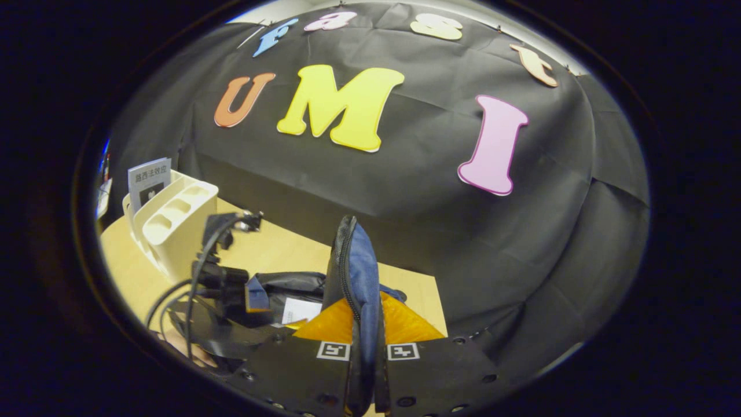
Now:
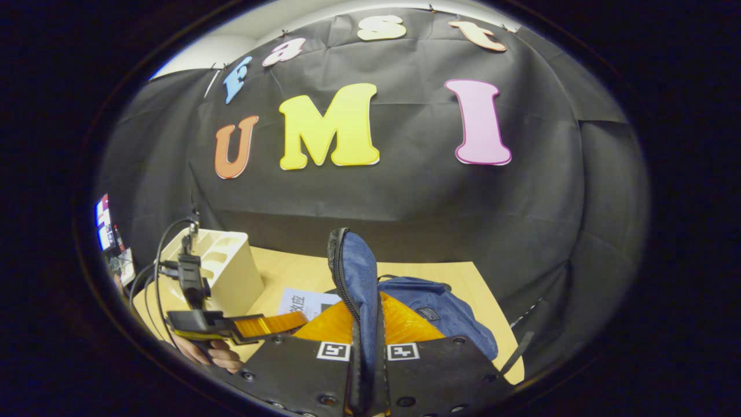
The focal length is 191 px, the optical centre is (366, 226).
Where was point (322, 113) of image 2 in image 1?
[338, 87]
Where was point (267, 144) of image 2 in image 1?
[272, 103]
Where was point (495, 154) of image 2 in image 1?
[496, 183]
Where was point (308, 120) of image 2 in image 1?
[322, 89]
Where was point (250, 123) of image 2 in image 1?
[265, 79]
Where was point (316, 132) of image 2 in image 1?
[325, 104]
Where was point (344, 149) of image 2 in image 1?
[347, 128]
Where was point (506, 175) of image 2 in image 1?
[498, 206]
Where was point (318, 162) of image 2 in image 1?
[316, 133]
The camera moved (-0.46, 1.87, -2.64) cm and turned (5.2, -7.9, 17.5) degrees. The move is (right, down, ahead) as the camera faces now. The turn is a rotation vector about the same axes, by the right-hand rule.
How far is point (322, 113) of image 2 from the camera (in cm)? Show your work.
Same point in image 1: (338, 87)
Lens distortion: too large to triangulate
Depth by eye ≈ 50.3 cm
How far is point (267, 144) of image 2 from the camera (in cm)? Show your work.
Same point in image 1: (272, 103)
Lens distortion: too large to triangulate
Depth by eye ≈ 57.3 cm
